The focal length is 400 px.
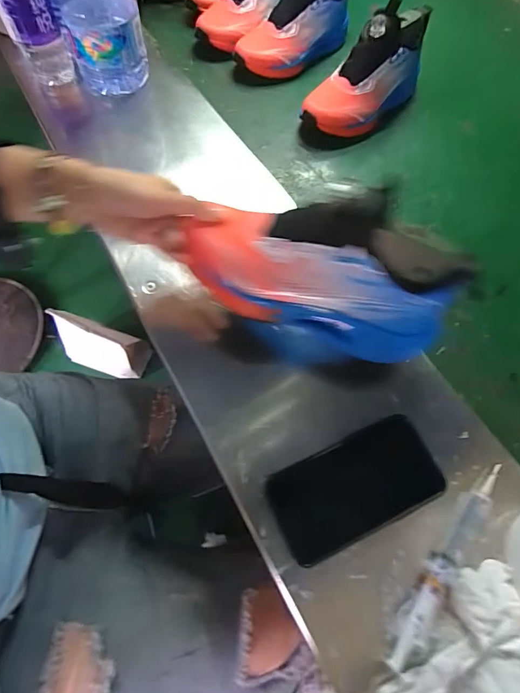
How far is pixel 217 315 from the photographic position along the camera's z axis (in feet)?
1.606

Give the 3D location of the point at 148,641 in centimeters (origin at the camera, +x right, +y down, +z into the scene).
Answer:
(-11.4, 28.8, 45.0)

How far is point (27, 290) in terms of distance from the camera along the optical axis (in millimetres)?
1204

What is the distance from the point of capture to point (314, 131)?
566 mm

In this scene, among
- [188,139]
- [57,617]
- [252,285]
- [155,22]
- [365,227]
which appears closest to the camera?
[365,227]

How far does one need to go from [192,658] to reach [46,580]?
0.559 ft

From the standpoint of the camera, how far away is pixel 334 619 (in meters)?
0.346

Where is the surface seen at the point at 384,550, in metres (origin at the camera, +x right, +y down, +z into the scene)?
(0.102, 0.162, 0.362)

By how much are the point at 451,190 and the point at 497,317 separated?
8.22 inches

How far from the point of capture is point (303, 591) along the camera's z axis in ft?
1.157

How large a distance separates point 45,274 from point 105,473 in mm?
946

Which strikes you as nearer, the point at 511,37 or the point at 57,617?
the point at 57,617

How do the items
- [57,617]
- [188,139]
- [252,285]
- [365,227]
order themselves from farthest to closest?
1. [188,139]
2. [57,617]
3. [252,285]
4. [365,227]

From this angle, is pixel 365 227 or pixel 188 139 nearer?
pixel 365 227

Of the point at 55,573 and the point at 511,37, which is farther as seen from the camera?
the point at 511,37

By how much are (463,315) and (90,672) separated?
534 millimetres

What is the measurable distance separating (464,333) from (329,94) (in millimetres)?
394

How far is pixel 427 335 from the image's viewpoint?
352 mm

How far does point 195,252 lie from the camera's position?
1.139 feet

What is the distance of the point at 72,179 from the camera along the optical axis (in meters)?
0.316

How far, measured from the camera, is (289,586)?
1.159 ft

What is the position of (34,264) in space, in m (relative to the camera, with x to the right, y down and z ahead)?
(-0.709, -0.273, 1.203)

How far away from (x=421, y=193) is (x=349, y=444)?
0.368 m
